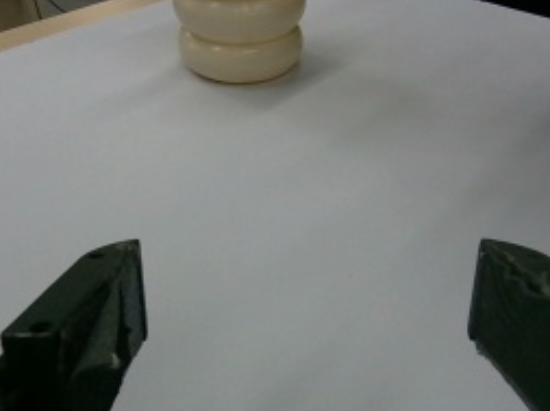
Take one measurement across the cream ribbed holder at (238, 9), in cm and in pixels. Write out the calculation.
Actual span ≈ 9.0 cm
Edge pixels: (181, 28), (298, 28)
Apparent span = 298 − 181 = 117 px
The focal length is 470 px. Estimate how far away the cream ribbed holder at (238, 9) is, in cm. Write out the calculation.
Depth = focal length × actual span / apparent span = 470 × 9.0 / 117 = 36.2 cm
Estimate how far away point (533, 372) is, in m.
0.08
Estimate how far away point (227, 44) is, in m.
0.35
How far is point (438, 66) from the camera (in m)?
0.41
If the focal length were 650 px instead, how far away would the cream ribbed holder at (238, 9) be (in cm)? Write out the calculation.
Depth = focal length × actual span / apparent span = 650 × 9.0 / 117 = 50.0 cm
